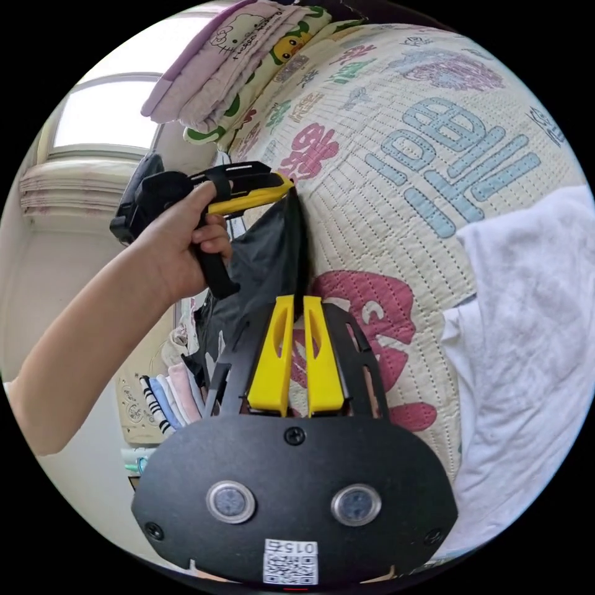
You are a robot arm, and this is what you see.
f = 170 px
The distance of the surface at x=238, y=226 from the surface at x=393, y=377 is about 54.1 centimetres.
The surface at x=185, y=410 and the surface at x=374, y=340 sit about 111.8 centimetres from each other.
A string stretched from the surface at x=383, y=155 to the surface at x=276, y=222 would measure 23.5 centimetres.
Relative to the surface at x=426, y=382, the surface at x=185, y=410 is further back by 63.9 centimetres.
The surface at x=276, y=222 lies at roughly 33.8 centimetres from the camera.
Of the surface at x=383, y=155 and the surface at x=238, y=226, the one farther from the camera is the surface at x=238, y=226.
